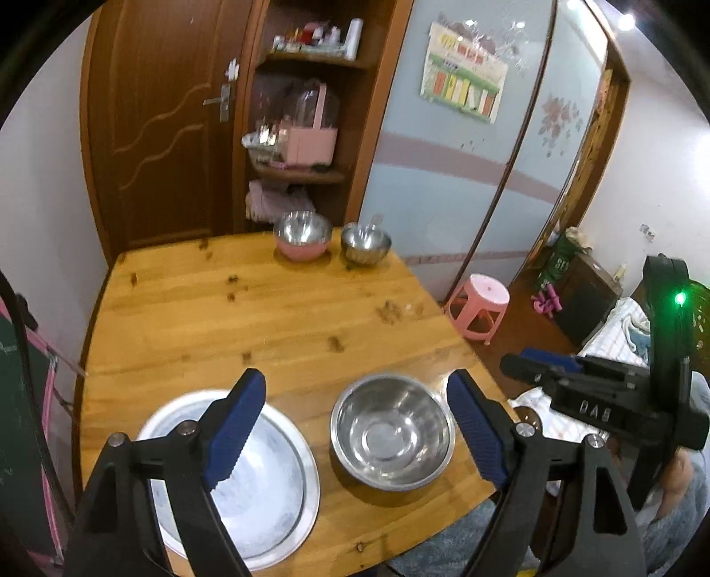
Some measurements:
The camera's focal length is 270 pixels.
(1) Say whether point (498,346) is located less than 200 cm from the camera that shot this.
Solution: yes
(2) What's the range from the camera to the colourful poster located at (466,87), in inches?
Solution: 27.4 in
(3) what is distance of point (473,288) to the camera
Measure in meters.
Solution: 1.292 m
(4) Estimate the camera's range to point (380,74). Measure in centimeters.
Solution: 58.4 cm
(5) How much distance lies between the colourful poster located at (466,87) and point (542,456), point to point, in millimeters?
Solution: 1097 mm
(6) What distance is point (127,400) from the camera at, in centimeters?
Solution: 26.5 cm
